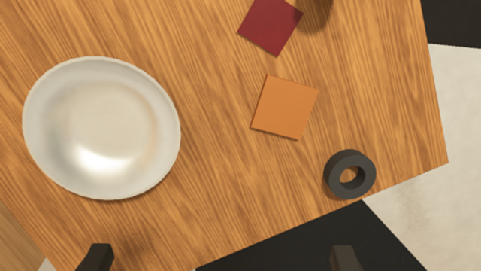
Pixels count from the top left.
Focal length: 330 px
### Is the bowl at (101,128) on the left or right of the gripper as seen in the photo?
left

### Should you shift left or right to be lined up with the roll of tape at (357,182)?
right

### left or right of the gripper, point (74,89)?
left

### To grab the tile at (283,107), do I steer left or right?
right

